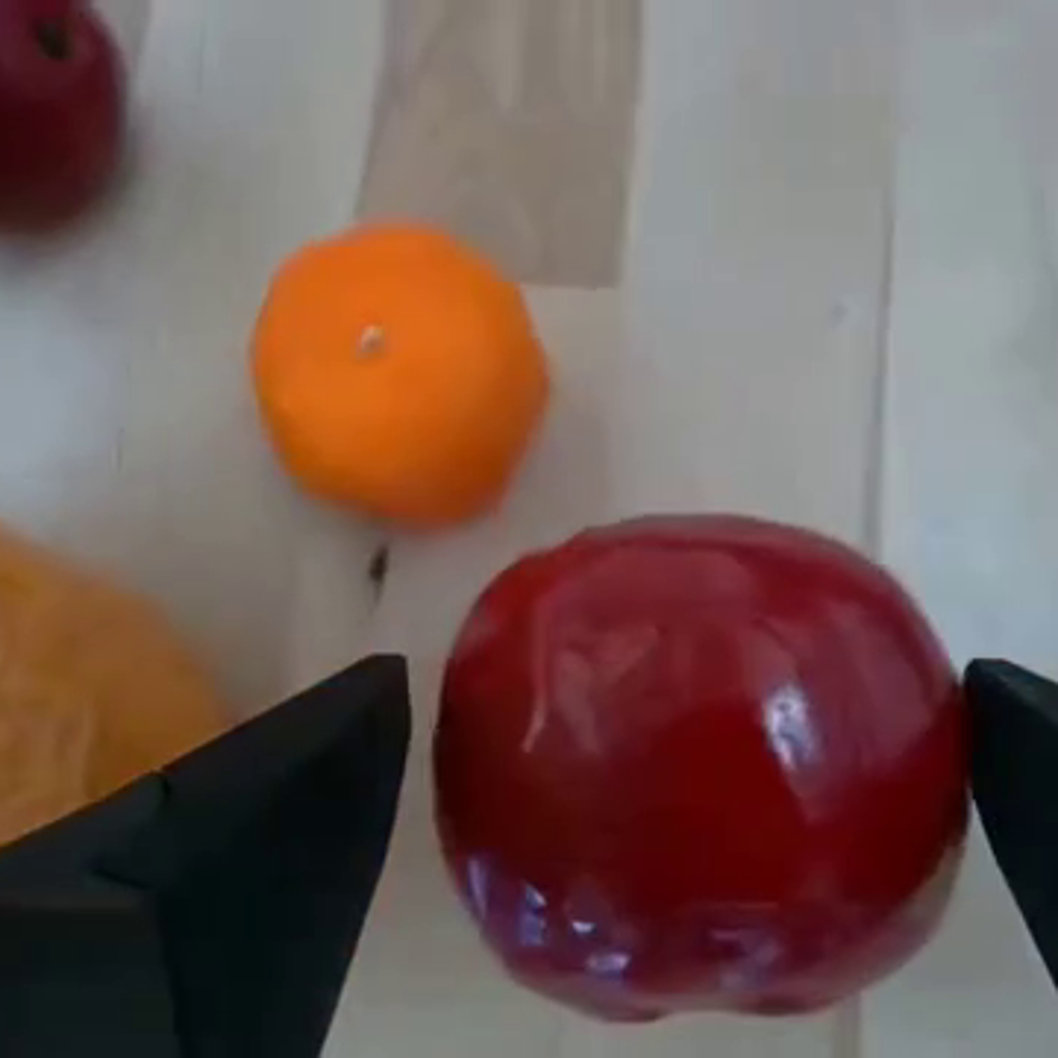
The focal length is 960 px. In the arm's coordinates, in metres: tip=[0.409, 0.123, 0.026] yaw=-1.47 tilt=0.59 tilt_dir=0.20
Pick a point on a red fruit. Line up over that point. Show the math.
Red fruit: pixel (703, 736)
Spot straight below the gripper: (689, 694)
Error right in the picture ~ 0.000 m
Error up in the picture ~ -0.005 m
Picture right, in the arm's axes = (cos(yaw), sin(yaw)) = (cos(-1.47), sin(-1.47)) = (0.101, -0.995)
Picture up, in the arm's axes = (-sin(yaw), cos(yaw)) = (0.995, 0.101)
Move = error right * picture right + error up * picture up = 0.000 * (0.101, -0.995) + (-0.005) * (0.995, 0.101) = (-0.005, -0.001) m
Goal = tip + move = (0.409, 0.123) + (-0.005, -0.001) = (0.404, 0.122) m
Distance to move = sqrt((-0.005)**2 + (-0.001)**2) = 0.005 m
Lined up already (within 0.02 m)? 0.005 < 0.02, so yes
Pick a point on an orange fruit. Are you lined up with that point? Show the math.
Orange fruit: pixel (398, 357)
Spot straight below the gripper: (689, 694)
Error right in the picture ~ -0.036 m
Error up in the picture ~ 0.043 m
Picture right, in the arm's axes = (cos(yaw), sin(yaw)) = (cos(-1.47), sin(-1.47)) = (0.101, -0.995)
Picture up, in the arm's axes = (-sin(yaw), cos(yaw)) = (0.995, 0.101)
Move = error right * picture right + error up * picture up = -0.036 * (0.101, -0.995) + 0.043 * (0.995, 0.101) = (0.039, 0.040) m
Goal = tip + move = (0.409, 0.123) + (0.039, 0.040) = (0.448, 0.163) m
Distance to move = sqrt(0.039**2 + 0.040**2) = 0.056 m
Lined up (within 0.02 m)? 0.056 >= 0.02, so no
